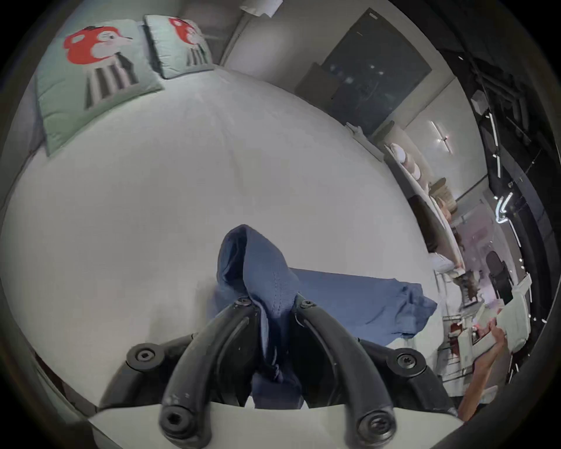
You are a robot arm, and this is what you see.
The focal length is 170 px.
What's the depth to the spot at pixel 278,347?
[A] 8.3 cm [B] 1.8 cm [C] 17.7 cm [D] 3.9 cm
A
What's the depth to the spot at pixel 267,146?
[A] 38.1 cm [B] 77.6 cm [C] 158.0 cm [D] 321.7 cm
A
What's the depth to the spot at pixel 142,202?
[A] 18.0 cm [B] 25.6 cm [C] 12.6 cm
A
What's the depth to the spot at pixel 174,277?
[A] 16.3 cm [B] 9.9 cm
A
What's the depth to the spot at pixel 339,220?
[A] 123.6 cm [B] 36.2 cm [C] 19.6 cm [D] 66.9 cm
B
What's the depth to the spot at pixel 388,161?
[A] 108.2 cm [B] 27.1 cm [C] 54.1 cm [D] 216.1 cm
D
